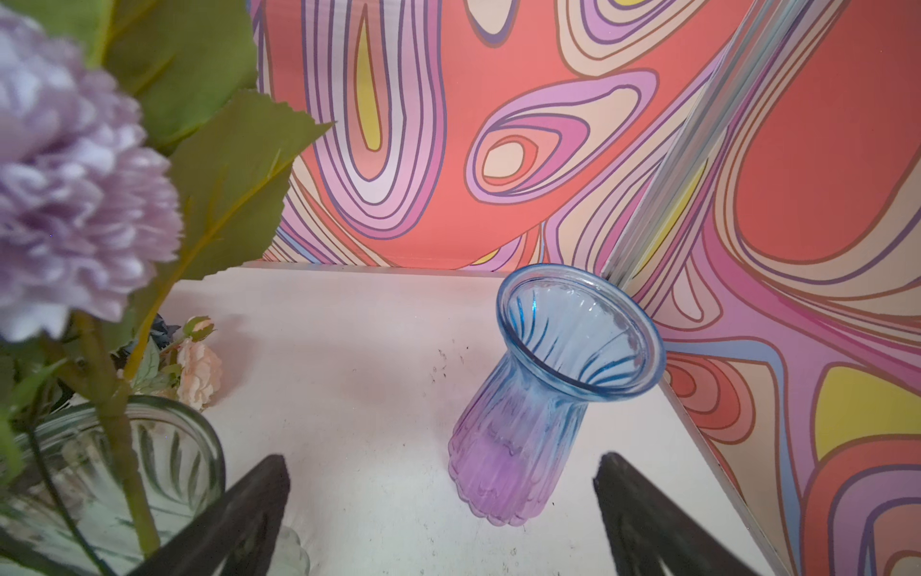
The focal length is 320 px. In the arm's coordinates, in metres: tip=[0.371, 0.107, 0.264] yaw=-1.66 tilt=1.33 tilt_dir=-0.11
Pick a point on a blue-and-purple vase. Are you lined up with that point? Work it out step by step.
Blue-and-purple vase: pixel (548, 408)
Spot straight below the gripper: below the image
Gap right in the image ≈ 0.082 m
Gap up in the image ≈ 0.072 m
Image right, in the arm's axes = (cos(yaw), sin(yaw)) = (cos(-1.66), sin(-1.66)) = (-0.089, -0.996)
Image up, in the arm's axes = (-sin(yaw), cos(yaw)) = (0.996, -0.089)
Move = gap right × image right + gap up × image up = 0.082 × (-0.089, -0.996) + 0.072 × (0.996, -0.089) = (0.064, -0.088) m
Target = tip + move = (0.371, 0.107) + (0.064, -0.088) = (0.435, 0.019) m
Length of the move = √(0.064² + (-0.088)²) = 0.109 m
Lined up (within 0.02 m)? 0.109 ≥ 0.02, so no
